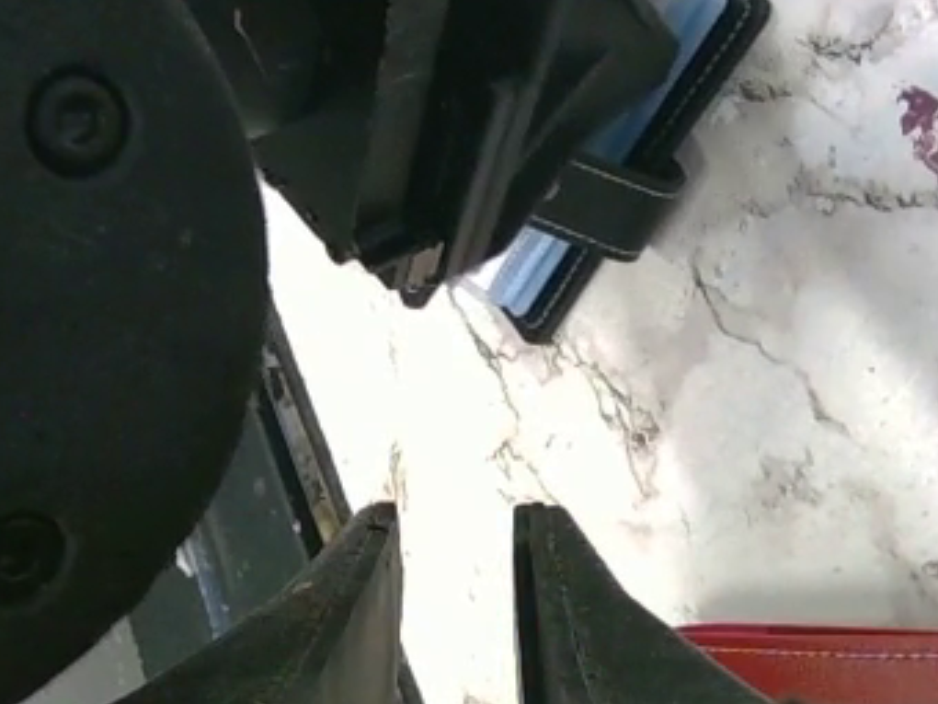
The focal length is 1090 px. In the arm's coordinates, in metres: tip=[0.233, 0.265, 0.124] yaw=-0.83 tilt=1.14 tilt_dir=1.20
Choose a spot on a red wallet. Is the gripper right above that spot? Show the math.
Red wallet: pixel (823, 666)
Spot straight below the gripper: (846, 504)
Offset right in the image ≈ 0.004 m
Offset up in the image ≈ -0.031 m
Image right, in the arm's axes = (cos(yaw), sin(yaw)) = (cos(-0.83), sin(-0.83)) = (0.675, -0.738)
Image up, in the arm's axes = (-sin(yaw), cos(yaw)) = (0.738, 0.675)
Move = offset right × image right + offset up × image up = 0.004 × (0.675, -0.738) + (-0.031) × (0.738, 0.675) = (-0.020, -0.024) m
New position = tip + move = (0.233, 0.265) + (-0.020, -0.024) = (0.213, 0.241) m
Distance to move = √((-0.020)² + (-0.024)²) = 0.031 m
Lined up (within 0.02 m)? 0.031 ≥ 0.02, so no
